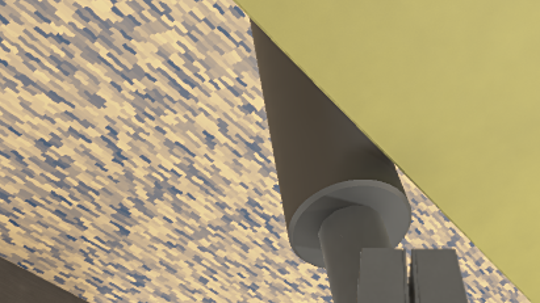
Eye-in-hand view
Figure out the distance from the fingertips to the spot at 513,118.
Around 357 mm.
